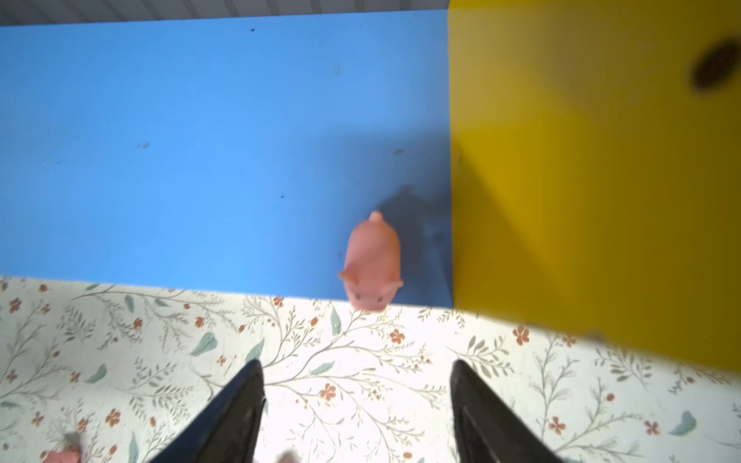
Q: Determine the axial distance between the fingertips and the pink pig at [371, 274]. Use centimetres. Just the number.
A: 4.6
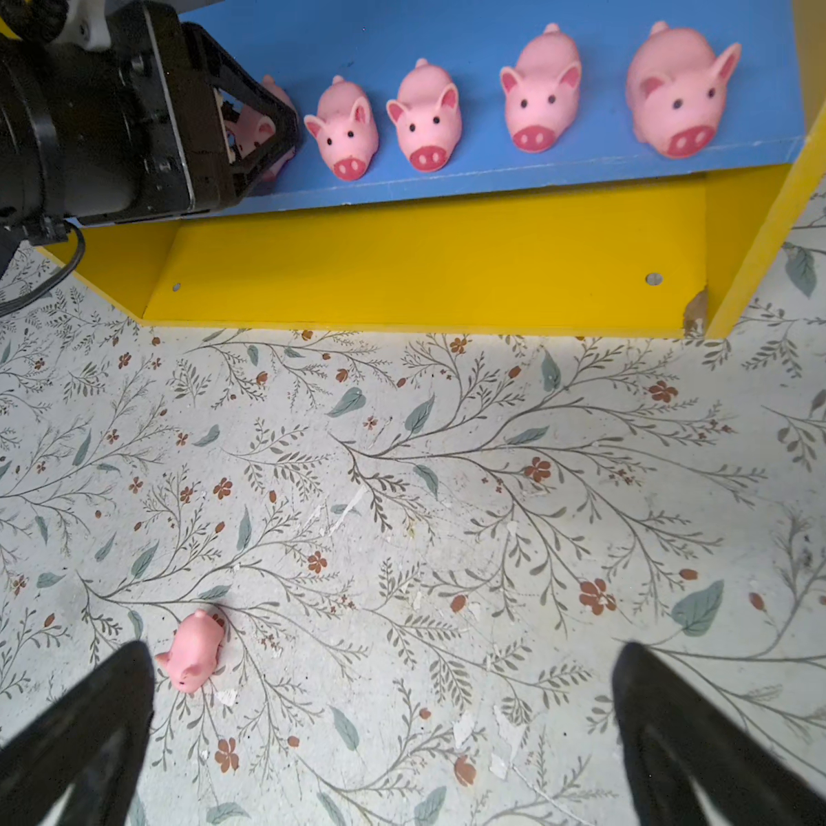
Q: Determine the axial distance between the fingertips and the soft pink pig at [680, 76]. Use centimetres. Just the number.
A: 14.3
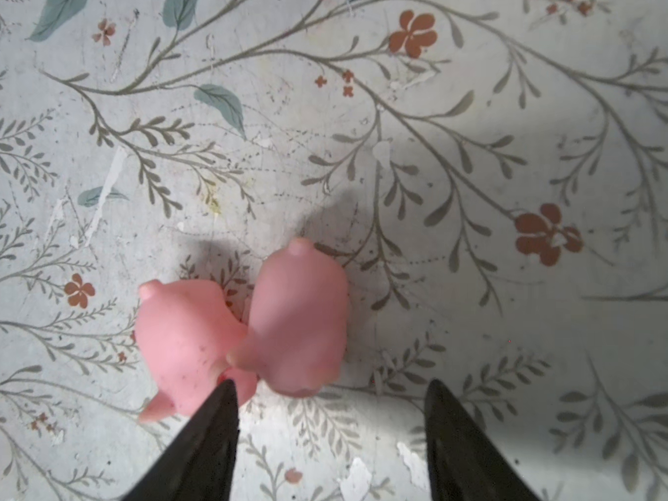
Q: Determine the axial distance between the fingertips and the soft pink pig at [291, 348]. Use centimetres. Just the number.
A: 0.8
